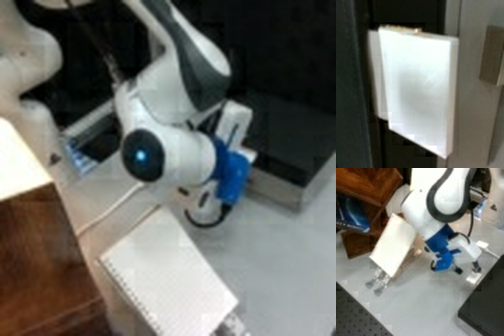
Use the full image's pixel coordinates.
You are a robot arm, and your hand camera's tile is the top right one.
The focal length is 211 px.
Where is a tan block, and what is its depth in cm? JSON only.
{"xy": [493, 56], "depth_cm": 13.1}
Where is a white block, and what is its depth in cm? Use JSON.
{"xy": [417, 91], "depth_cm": 7.5}
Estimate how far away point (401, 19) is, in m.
0.093
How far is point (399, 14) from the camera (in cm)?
9.2
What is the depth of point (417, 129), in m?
0.082
